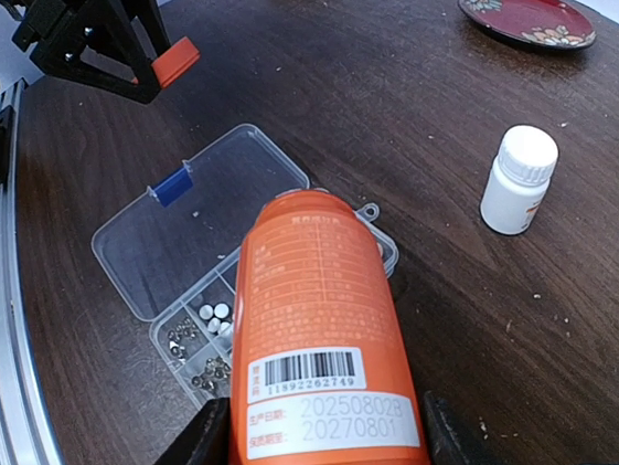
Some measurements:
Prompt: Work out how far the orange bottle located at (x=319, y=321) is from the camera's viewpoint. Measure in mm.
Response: It's roughly 89 mm from the lens.

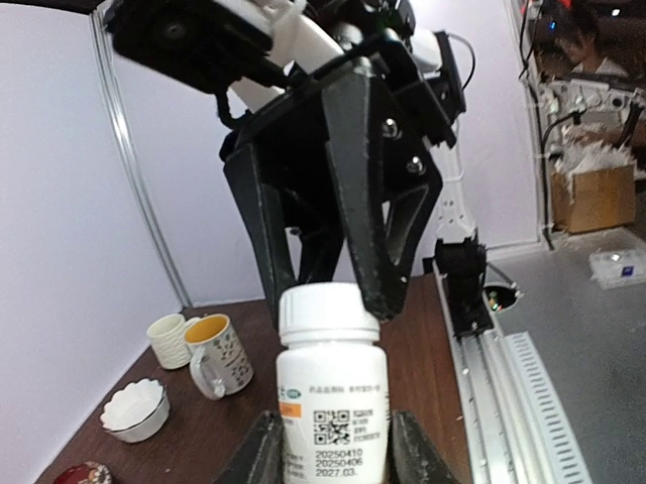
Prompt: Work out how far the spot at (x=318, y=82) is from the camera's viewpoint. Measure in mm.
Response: It's roughly 118 mm from the lens.

